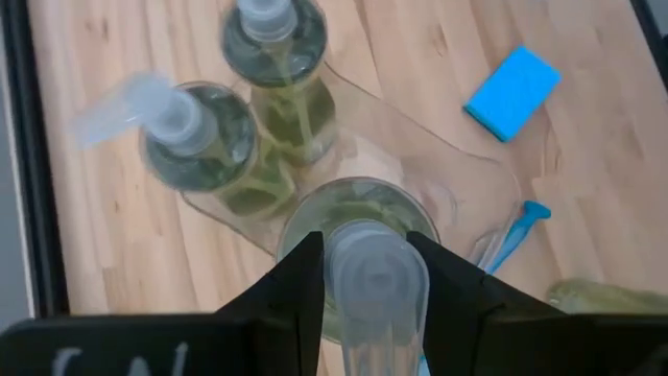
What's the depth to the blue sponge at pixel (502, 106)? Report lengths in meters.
~0.380 m
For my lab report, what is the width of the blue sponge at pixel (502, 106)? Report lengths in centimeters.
~6.1 cm
